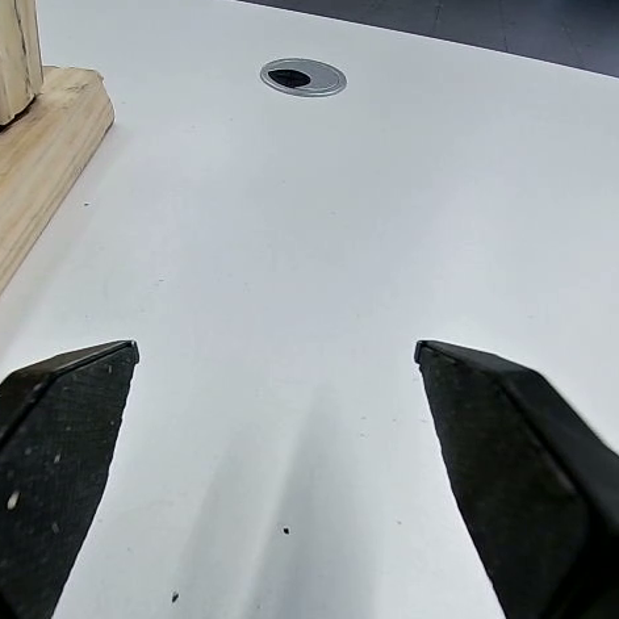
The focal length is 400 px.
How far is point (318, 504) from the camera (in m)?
0.111
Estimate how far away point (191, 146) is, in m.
0.215
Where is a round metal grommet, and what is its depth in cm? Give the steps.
Location: (295, 76)
Opposite edges: (260, 72), (346, 83)
Apparent span = sqrt((346 - 260)^2 + (83 - 72)^2) = 87 px
Physical span: about 5.9 cm
Depth = focal length * physical span / apparent span = 400 * 5.9 / 87 = 27.1 cm
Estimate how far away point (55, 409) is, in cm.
6.7
